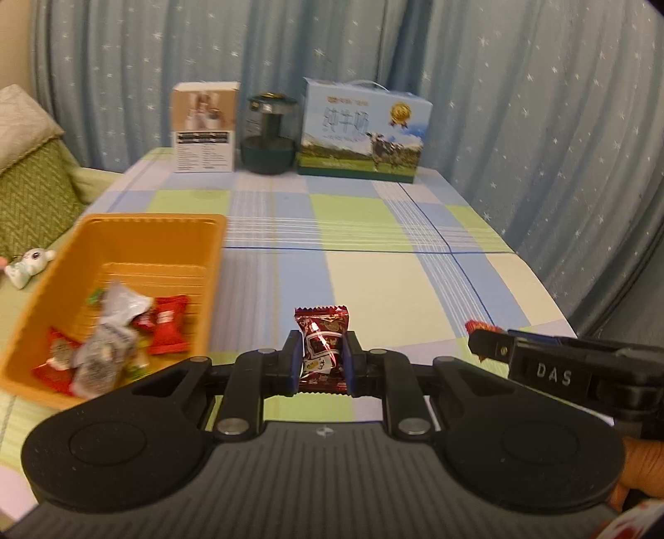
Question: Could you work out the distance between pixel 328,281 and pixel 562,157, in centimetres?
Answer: 95.9

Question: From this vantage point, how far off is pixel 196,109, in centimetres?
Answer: 52.5

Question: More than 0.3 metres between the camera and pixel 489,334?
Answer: no

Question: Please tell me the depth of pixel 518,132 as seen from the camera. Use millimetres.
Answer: 737

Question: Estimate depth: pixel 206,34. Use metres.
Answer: 0.708

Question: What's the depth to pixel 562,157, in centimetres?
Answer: 77.6

